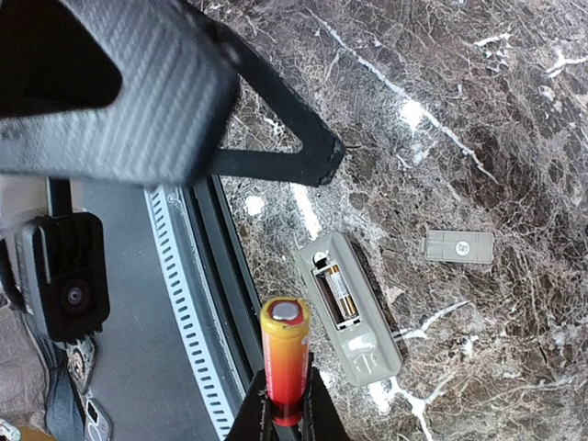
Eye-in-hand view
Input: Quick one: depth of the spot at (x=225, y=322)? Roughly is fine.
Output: 32 centimeters
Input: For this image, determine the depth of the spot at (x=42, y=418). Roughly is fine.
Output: 61 centimeters
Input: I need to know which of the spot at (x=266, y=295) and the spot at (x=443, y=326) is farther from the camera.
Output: the spot at (x=266, y=295)
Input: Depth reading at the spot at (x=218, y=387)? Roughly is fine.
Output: 32 centimeters
